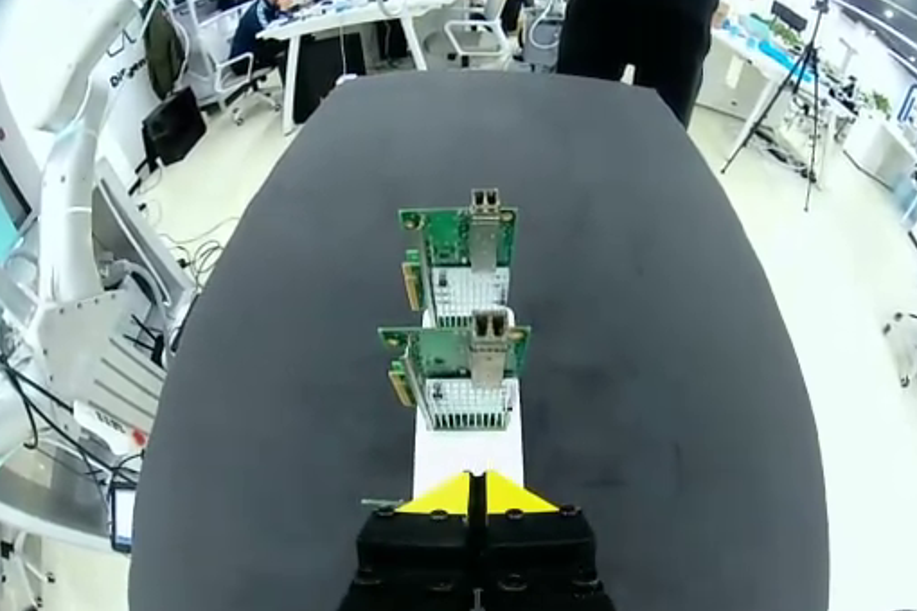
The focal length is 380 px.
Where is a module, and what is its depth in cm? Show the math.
Pixel: (459, 265)
Opposite edges: (404, 262), (514, 255)
Size in the image = √((514 - 404)² + (262 - 255)²) = 110 px
True size ≈ 6.6 cm
Depth = focal length × true size / size in the image = 380 × 6.6 / 110 = 22.8 cm
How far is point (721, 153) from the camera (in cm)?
194.8
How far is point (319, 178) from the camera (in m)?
0.452
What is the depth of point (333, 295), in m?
0.351
